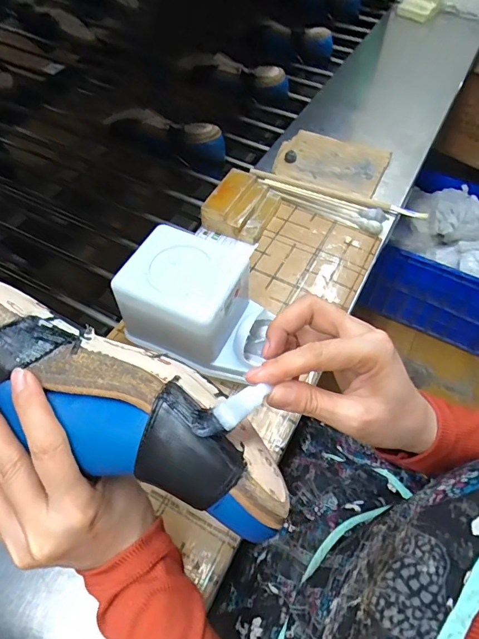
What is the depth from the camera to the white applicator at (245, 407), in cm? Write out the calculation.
Edge pixels: (220, 425), (267, 384)
Physical size across the line of sight ≈ 3.2 cm
Size in the image = √((267 - 220)² + (425 - 384)²) = 62 px
Focal length ≈ 420 px
Depth = focal length × physical size / size in the image = 420 × 3.2 / 62 = 21.7 cm
